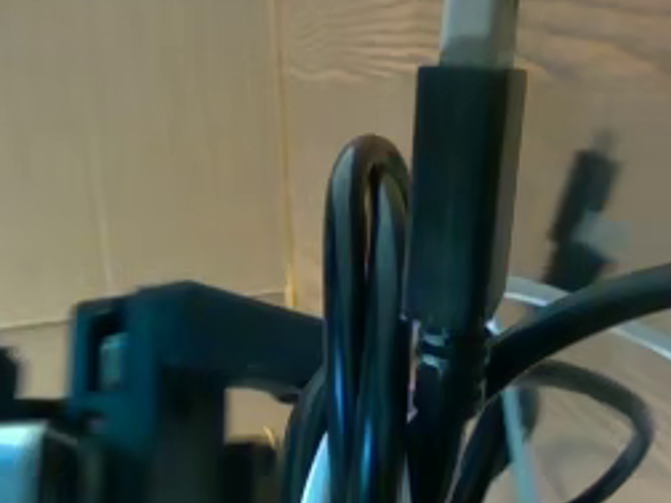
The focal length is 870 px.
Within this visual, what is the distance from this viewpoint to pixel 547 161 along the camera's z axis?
18.32 inches

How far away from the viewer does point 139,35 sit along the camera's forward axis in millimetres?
951

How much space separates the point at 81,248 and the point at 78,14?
253mm

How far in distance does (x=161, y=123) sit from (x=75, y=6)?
0.487 ft

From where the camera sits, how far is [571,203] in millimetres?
446

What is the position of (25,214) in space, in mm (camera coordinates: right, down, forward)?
(-342, -40, 952)

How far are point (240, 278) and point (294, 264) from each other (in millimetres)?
67

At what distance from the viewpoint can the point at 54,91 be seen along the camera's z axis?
3.073ft

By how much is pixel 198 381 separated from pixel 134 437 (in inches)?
0.81

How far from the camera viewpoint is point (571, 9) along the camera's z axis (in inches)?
16.94

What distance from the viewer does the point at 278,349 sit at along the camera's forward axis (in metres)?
0.203

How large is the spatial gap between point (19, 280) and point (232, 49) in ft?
1.158

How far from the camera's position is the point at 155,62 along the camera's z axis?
3.154ft

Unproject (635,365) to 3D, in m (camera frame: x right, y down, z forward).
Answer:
(0.141, 0.054, 0.406)

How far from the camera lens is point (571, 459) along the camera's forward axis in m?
0.471

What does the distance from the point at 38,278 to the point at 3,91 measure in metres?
0.206

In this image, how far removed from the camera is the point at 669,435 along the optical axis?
1.268 feet

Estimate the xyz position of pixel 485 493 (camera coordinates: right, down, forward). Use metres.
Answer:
(0.102, 0.164, 0.576)
